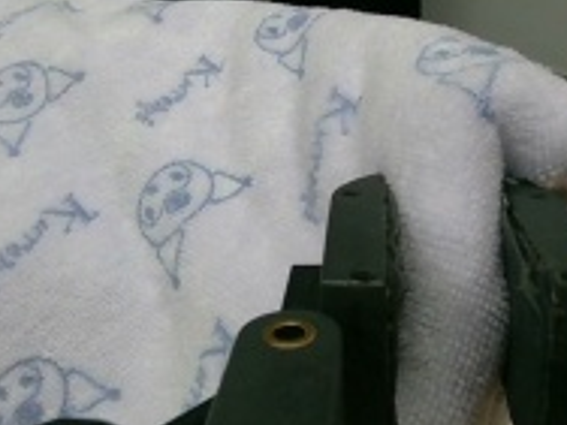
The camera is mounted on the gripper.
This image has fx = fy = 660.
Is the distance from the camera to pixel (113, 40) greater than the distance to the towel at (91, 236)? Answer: yes
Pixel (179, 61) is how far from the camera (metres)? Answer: Maybe 0.165 m.
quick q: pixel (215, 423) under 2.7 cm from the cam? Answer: no
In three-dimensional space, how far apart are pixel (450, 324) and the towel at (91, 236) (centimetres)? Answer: Looks like 7.7 cm.
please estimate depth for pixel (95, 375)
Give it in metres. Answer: It's roughly 0.113 m from the lens.
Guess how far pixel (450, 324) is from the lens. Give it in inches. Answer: 3.4 in.
